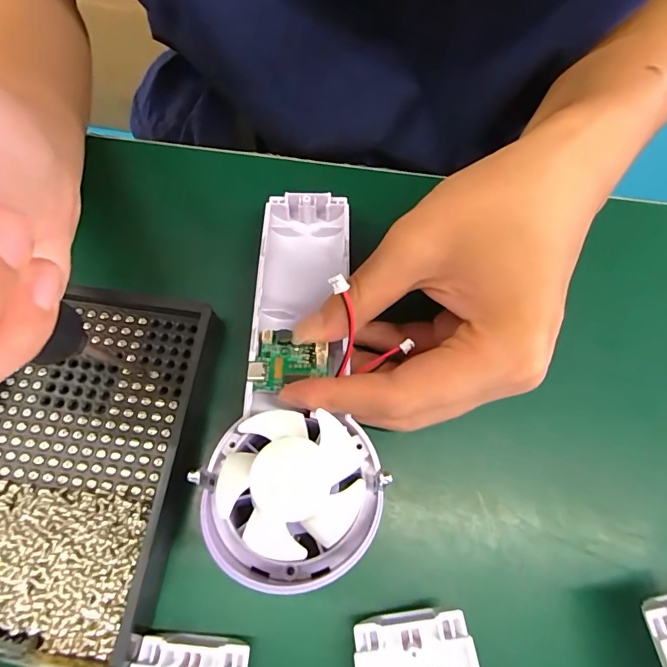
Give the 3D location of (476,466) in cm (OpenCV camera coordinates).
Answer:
(6.5, 6.1, 19.5)

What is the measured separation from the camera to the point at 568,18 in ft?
0.734

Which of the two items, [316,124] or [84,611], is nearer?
[84,611]

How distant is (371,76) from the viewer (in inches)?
10.81

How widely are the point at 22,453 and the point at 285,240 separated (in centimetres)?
14.8

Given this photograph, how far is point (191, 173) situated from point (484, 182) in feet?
0.524

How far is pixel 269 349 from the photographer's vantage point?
18.3 centimetres

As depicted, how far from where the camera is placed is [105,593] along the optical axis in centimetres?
15.8

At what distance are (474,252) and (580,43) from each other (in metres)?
0.169

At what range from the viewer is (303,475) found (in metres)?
0.143

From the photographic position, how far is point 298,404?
0.537 ft

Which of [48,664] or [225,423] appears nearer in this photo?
[48,664]

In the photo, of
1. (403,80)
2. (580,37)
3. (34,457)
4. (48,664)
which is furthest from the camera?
(403,80)

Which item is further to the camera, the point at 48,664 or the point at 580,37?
the point at 580,37

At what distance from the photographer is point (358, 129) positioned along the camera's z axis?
30.0cm

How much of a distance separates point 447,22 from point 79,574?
1.075 feet

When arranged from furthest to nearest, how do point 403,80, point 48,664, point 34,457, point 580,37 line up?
point 403,80 → point 580,37 → point 34,457 → point 48,664

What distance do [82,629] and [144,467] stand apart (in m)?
0.057

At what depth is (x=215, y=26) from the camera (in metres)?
0.227

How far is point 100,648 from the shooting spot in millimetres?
153

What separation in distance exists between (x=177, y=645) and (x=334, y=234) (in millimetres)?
187

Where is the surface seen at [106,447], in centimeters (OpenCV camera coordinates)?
(-9.4, 4.7, 17.8)

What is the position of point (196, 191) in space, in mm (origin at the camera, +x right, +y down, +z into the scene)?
(-76, -79, 237)
